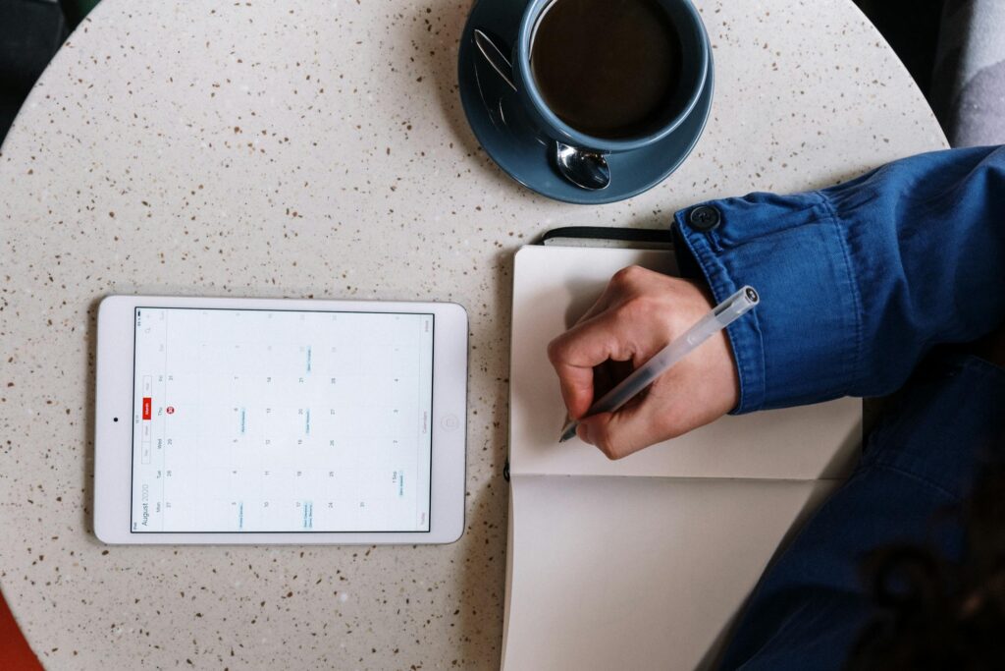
Operator: What's the depth to the shirt cuff?
Robot: Roughly 473mm from the viewpoint.
Operator: In this picture, how far from the camera is the metal spoon @ x=565, y=153?
Robot: It's 503mm away.
Operator: Work out how far the white tablet @ x=279, y=419 is from the camera's viewpoint.
Robot: Maybe 505mm.
Operator: How much is the distance from the white tablet @ x=279, y=419 to the metal spoon @ x=565, y=153?
Robot: I get 212mm.
Operator: From the camera, how far is the pen @ x=671, y=354?
Robot: It's roughly 455mm from the lens.
Operator: In three-dimensional space, how far apart are the shirt cuff @ x=787, y=290 and the pen @ x=671, y=354?
Robot: approx 72mm
Operator: How far do you reckon pixel x=311, y=193 is from pixel x=968, y=353?
Robot: It's about 376mm.
